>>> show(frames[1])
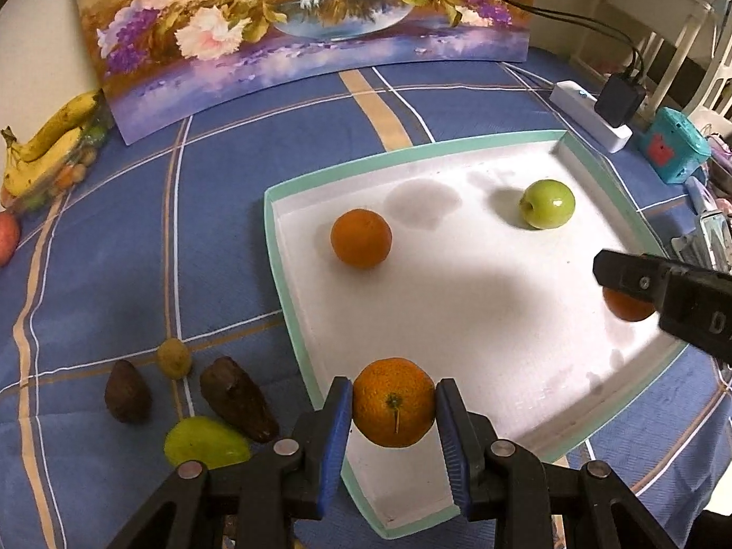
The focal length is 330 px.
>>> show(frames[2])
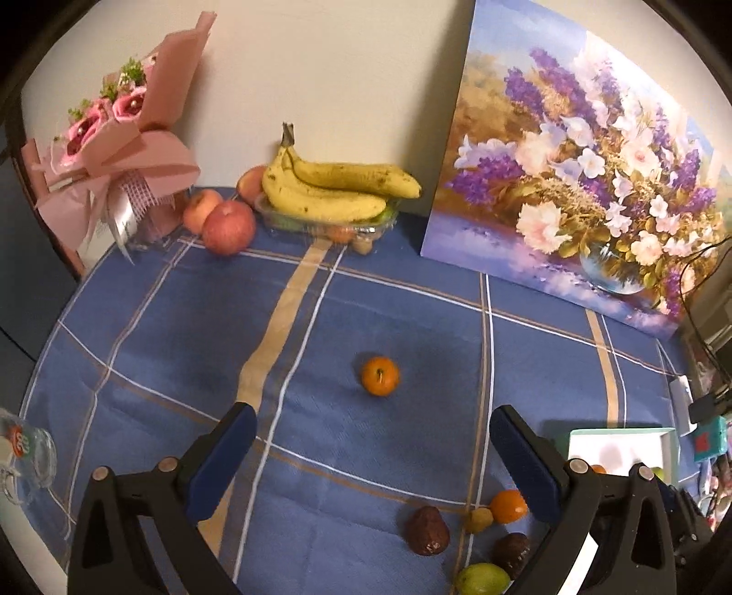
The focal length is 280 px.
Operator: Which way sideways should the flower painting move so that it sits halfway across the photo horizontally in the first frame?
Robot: right
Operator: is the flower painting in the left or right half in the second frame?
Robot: right
